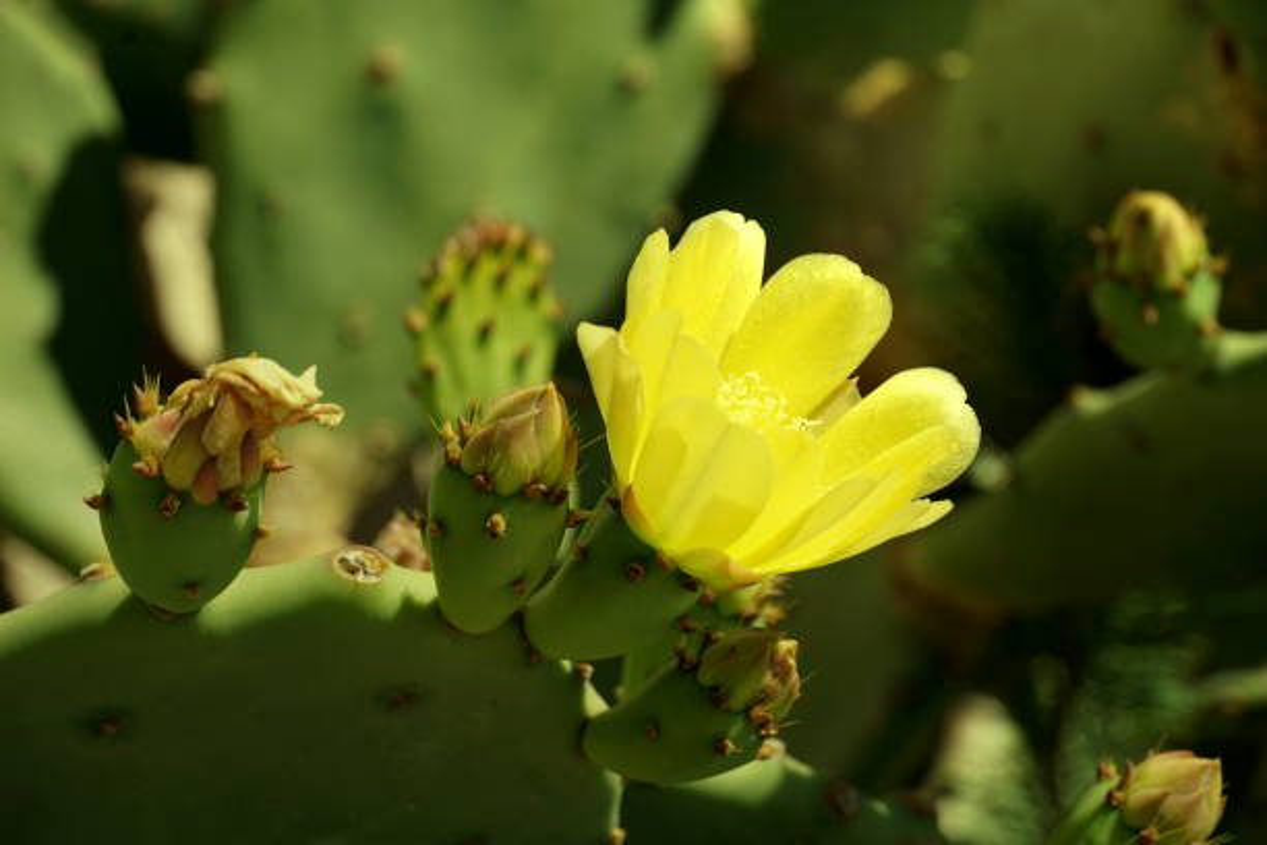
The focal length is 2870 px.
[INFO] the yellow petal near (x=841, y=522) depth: 0.474m
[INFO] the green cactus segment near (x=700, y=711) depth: 0.509m
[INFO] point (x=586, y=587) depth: 0.499m
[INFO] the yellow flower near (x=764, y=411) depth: 0.503m
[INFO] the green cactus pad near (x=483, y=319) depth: 0.664m
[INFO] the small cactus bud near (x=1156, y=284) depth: 0.645m
